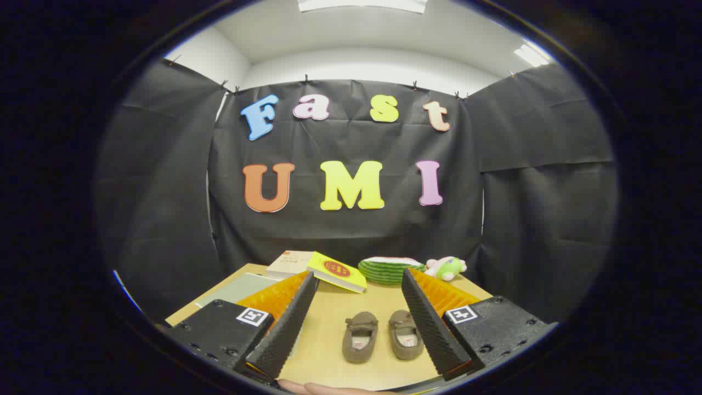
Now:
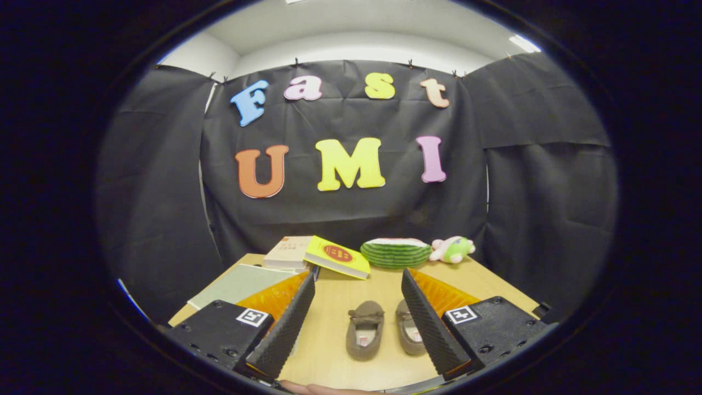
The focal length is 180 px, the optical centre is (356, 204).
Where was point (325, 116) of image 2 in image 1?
[331, 136]
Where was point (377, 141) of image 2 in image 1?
[379, 165]
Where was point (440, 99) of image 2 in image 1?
[441, 123]
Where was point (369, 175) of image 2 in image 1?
[370, 197]
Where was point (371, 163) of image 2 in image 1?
[372, 185]
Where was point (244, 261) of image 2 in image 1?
[246, 270]
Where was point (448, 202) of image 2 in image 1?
[444, 224]
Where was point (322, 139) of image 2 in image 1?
[326, 160]
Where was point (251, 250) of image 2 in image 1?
[252, 260]
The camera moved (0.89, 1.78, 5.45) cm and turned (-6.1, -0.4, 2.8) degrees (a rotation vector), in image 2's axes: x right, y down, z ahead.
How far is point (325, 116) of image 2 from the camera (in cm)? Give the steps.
In image 1: (331, 136)
Lens distortion: too large to triangulate
Estimated depth ≈ 88.0 cm
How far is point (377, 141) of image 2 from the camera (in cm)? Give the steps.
In image 1: (379, 165)
Lens distortion: too large to triangulate
Estimated depth ≈ 92.4 cm
